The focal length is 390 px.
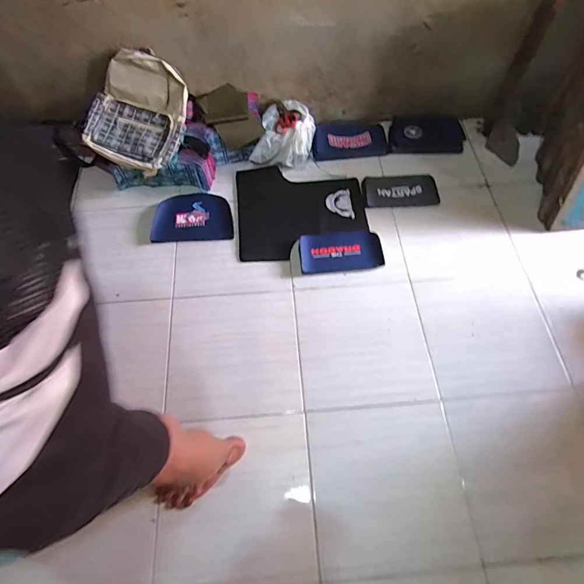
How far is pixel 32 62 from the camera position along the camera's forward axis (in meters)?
1.265

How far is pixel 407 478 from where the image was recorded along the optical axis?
1067 mm

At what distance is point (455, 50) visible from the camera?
141.4 centimetres

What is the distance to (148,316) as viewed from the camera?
1.271m

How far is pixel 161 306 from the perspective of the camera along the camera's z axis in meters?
1.294

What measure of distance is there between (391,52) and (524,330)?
106.3 centimetres

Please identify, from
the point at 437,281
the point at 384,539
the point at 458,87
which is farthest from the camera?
the point at 458,87

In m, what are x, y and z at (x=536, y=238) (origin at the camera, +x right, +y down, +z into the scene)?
(0.880, -0.194, 1.406)

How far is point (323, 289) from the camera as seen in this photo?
131.6 centimetres

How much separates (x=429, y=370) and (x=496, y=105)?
44.01 inches

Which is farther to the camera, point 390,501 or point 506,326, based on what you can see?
point 506,326

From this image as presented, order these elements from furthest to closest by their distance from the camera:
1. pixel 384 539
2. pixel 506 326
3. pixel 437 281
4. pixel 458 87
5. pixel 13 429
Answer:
pixel 458 87 → pixel 437 281 → pixel 506 326 → pixel 384 539 → pixel 13 429

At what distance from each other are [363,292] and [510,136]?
97.3 cm

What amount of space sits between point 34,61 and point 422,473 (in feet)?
5.682

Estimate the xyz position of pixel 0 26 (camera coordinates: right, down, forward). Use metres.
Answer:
(-0.845, -0.770, 1.134)

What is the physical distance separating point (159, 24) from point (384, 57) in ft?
2.579

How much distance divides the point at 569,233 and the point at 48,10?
6.187 ft

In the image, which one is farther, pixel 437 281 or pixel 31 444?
pixel 437 281

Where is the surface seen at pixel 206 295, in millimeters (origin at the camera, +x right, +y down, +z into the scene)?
(-289, 13, 1324)

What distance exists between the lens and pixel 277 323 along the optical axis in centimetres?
125.9

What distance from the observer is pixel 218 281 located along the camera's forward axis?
1339 millimetres

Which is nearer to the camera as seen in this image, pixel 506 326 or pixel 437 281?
pixel 506 326

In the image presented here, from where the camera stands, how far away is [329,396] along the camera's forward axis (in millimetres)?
1141
